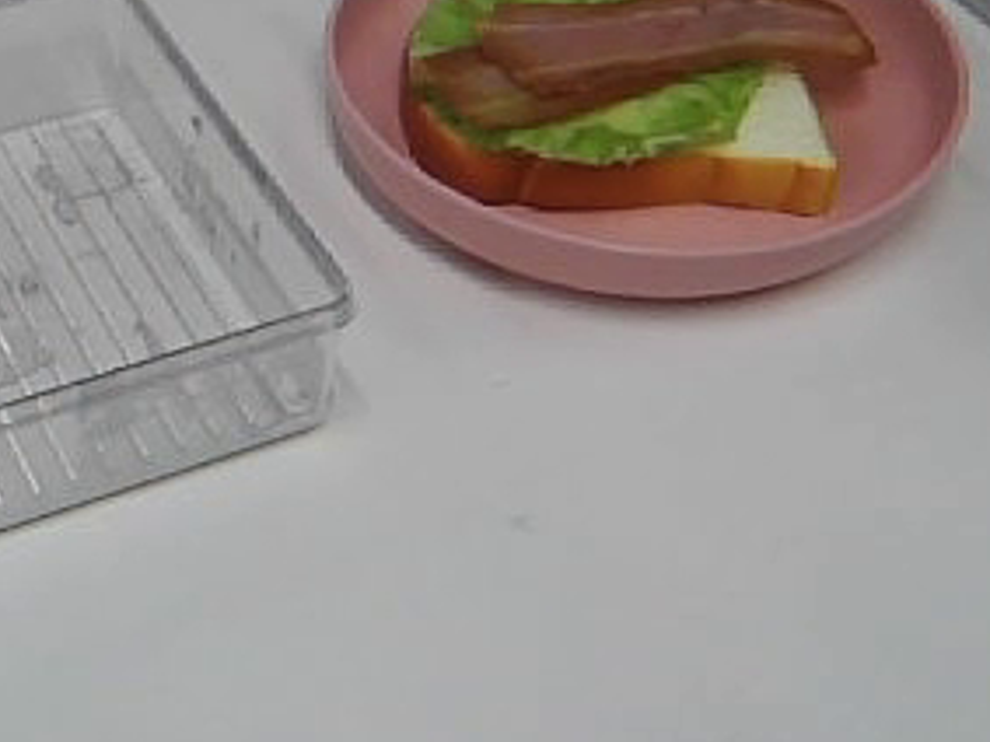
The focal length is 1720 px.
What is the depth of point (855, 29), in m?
0.58
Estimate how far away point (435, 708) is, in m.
0.44
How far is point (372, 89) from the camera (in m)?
0.59
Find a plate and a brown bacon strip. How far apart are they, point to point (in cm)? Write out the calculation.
Plate: at (893, 120), depth ≈ 57.2 cm
Brown bacon strip: at (613, 50), depth ≈ 56.4 cm
Difference across the image ≈ 9.6 cm
Depth difference = 57.2 - 56.4 = 0.8 cm
Straight-line distance = √(difference across the image² + depth difference²) = √(9.6² + 0.8²) = 9.6 cm
